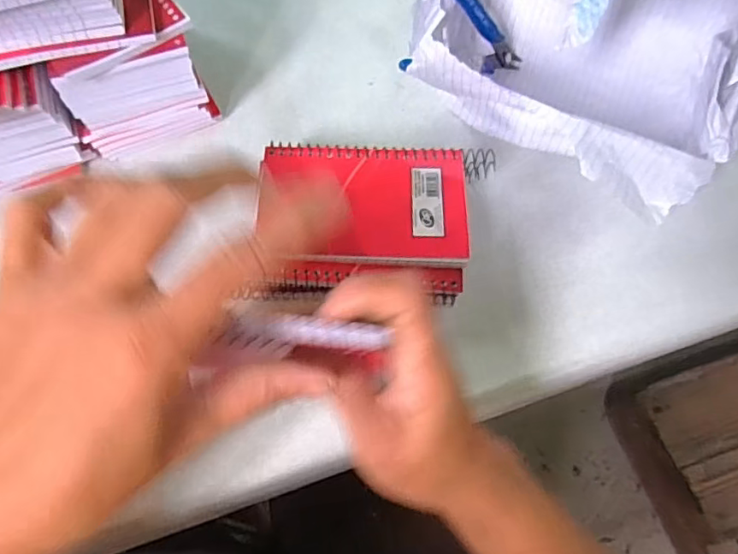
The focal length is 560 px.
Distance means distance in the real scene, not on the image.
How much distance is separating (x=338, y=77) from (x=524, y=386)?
0.269 m

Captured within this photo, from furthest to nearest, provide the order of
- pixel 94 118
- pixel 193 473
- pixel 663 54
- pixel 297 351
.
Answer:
pixel 663 54
pixel 94 118
pixel 193 473
pixel 297 351

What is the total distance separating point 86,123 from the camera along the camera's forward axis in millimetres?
356

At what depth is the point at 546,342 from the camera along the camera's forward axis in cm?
35.6

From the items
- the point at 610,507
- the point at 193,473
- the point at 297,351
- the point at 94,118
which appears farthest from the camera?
the point at 610,507

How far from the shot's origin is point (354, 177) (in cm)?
36.1

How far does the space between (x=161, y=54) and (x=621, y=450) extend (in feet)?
3.589

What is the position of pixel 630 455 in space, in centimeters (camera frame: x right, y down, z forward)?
(49.0, 33.2, 109.6)

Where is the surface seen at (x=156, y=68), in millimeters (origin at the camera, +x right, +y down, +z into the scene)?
(-132, -129, 336)

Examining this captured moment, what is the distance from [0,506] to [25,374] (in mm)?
36

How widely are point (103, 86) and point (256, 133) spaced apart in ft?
0.367

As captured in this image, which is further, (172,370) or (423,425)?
(423,425)

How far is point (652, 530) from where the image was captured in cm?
107.0

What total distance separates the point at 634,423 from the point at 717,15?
84.1 cm

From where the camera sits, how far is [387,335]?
21.2 centimetres

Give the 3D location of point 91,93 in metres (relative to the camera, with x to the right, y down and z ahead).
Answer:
(-0.171, -0.112, 0.334)

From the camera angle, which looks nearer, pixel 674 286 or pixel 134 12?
pixel 134 12

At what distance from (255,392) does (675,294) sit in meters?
0.300

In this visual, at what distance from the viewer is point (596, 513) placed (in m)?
1.097

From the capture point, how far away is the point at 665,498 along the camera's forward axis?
101.5cm

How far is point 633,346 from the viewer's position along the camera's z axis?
358 mm

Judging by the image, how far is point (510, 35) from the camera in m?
0.439

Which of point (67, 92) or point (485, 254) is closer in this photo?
point (67, 92)
